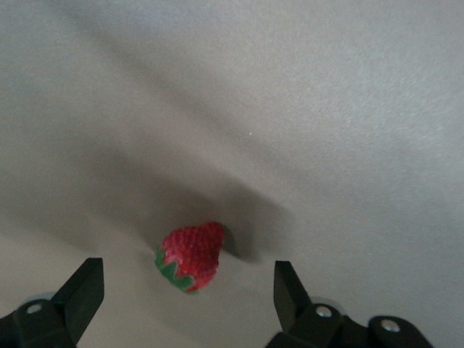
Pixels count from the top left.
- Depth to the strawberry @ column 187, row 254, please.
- ~6 inches
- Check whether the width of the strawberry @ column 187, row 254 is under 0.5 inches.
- no
